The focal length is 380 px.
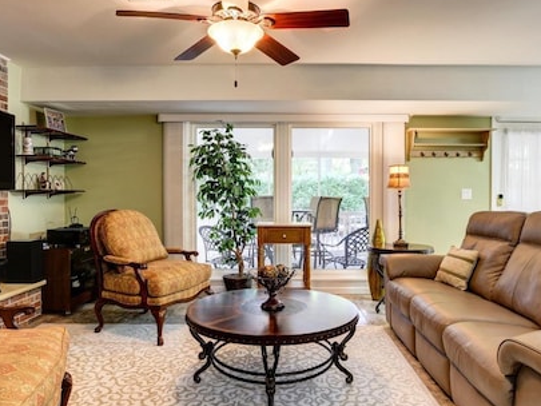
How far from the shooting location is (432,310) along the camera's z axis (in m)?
2.30

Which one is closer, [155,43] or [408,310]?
[408,310]

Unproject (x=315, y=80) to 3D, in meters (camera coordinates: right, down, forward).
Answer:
(0.45, -1.20, 3.70)

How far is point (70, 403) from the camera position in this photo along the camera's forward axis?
216 centimetres

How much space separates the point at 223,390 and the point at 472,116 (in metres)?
4.06

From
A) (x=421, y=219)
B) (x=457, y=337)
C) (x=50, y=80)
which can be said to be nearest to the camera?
(x=457, y=337)

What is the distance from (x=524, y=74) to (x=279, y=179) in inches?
107

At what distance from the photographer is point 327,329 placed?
2015 millimetres

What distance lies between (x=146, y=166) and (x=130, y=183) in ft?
0.92

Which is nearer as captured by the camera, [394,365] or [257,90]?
[394,365]

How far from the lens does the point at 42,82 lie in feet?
12.4

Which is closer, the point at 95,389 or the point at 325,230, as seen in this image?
the point at 95,389

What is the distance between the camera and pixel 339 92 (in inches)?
145

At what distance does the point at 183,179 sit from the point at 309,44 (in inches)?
84.7

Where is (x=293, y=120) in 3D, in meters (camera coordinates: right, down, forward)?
(0.28, -0.96, 4.44)

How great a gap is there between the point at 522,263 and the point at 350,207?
92.2 inches

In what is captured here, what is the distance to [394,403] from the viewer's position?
2.06 meters

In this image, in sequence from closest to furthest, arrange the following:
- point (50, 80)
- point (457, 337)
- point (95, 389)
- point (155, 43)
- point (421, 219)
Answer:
point (457, 337), point (95, 389), point (155, 43), point (50, 80), point (421, 219)

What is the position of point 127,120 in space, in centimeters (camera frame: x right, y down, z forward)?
(-167, -97, 454)

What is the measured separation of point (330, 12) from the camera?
1.96 meters

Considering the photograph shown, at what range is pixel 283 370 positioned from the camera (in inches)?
96.7

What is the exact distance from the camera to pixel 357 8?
8.28 ft

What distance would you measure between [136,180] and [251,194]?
1.46 metres
